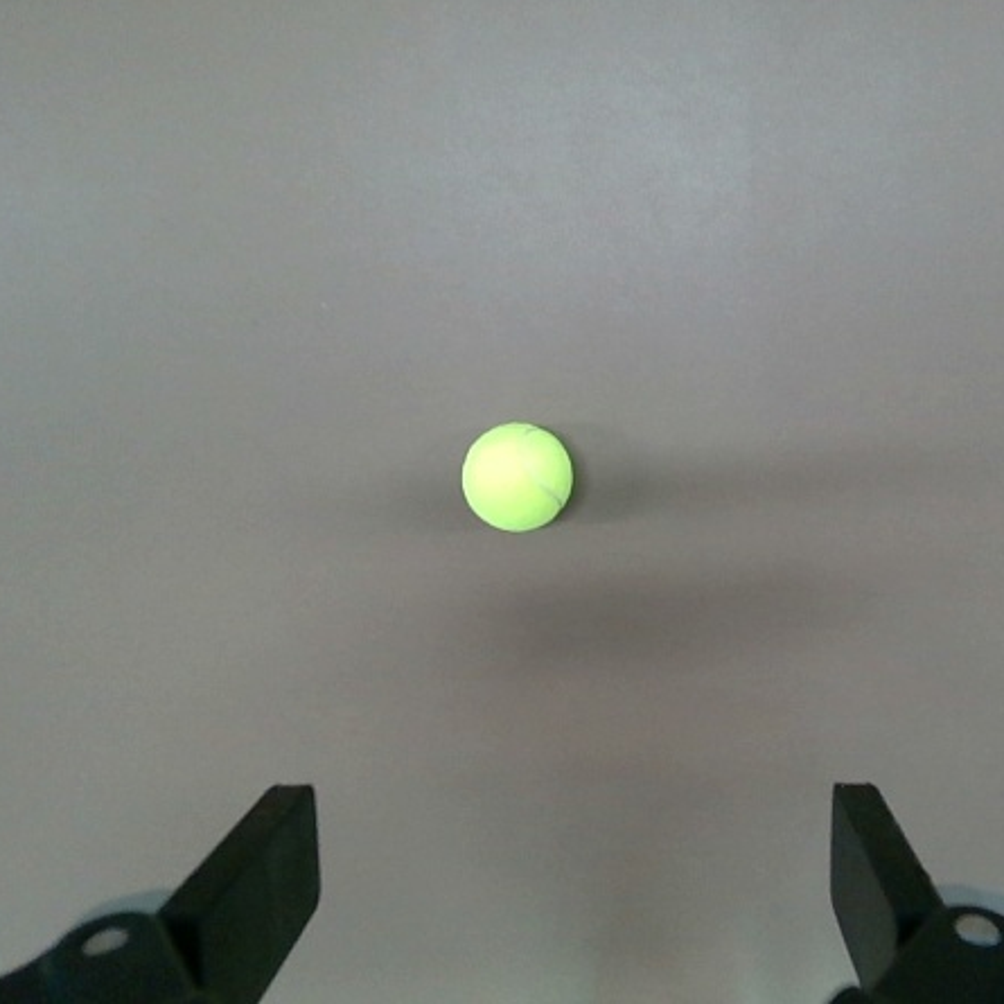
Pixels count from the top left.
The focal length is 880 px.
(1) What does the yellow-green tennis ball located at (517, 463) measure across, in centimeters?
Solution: 6.3 cm.
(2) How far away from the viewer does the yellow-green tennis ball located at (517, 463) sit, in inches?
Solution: 19.9 in.
